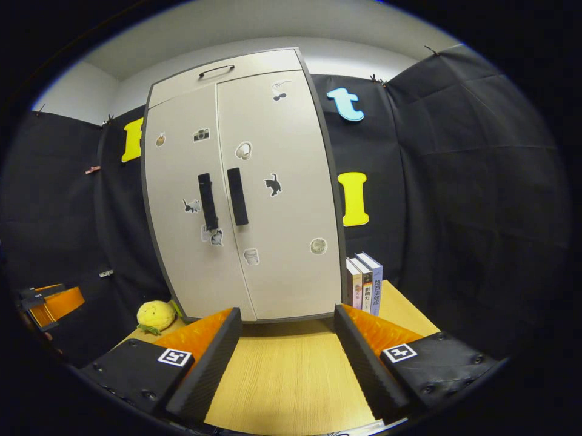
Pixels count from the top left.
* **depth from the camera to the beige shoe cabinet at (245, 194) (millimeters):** 422
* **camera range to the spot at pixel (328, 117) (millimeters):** 869
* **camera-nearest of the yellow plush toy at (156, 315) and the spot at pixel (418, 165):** yellow plush toy at (156, 315)
